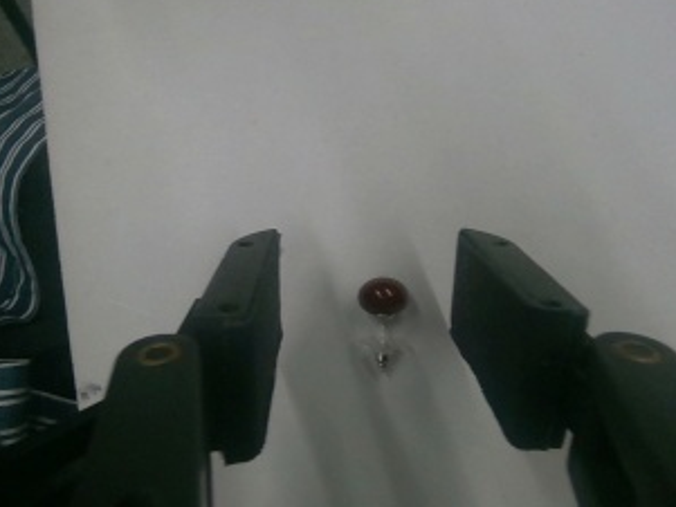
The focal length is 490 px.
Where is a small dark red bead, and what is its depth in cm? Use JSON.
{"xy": [385, 297], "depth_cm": 11.1}
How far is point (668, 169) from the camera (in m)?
0.127
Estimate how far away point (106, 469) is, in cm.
4.7
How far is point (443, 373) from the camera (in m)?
0.115
